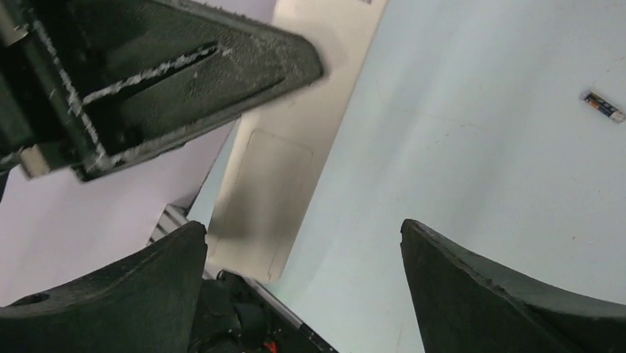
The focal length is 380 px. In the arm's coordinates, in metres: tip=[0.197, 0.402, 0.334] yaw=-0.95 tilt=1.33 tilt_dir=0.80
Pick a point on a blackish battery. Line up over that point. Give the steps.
Blackish battery: at (591, 98)
Spot straight below the gripper: (302, 229)
Error right in the picture ≈ 0.133 m
Error up in the picture ≈ 0.183 m
Picture right, in the arm's axes = (cos(yaw), sin(yaw)) = (cos(-0.95), sin(-0.95)) = (0.582, -0.813)
Picture up, in the arm's axes = (-sin(yaw), cos(yaw)) = (0.813, 0.582)
Move = error right × picture right + error up × picture up = 0.133 × (0.582, -0.813) + 0.183 × (0.813, 0.582) = (0.226, -0.002) m
New position = tip + move = (0.197, 0.402) + (0.226, -0.002) = (0.423, 0.400) m
Distance to move = √(0.226² + (-0.002)²) = 0.226 m
Lined up already (within 0.02 m)? 0.226 ≥ 0.02, so no
